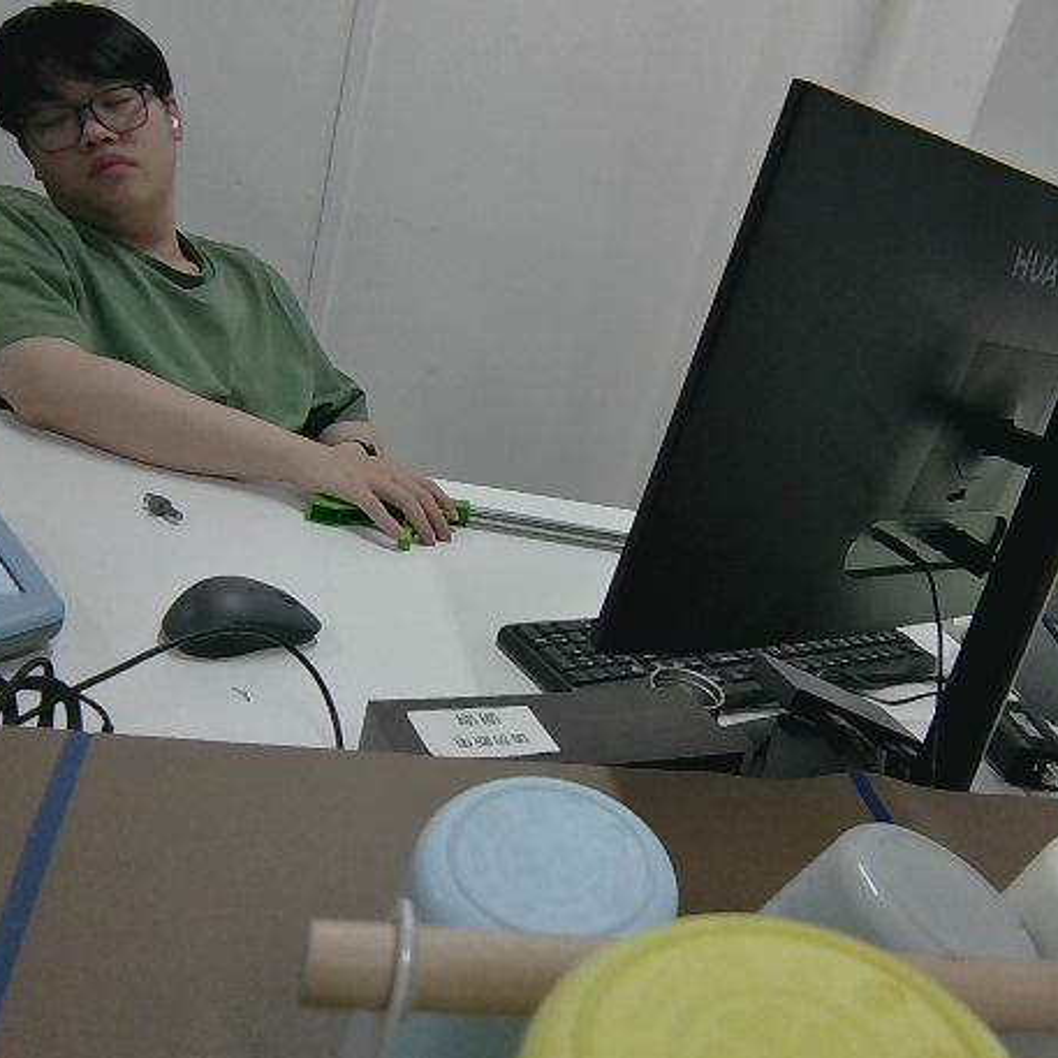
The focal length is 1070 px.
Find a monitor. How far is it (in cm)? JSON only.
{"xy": [920, 302], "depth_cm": 60.6}
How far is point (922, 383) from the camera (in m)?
0.644
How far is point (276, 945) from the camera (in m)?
0.392
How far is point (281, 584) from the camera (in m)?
0.869
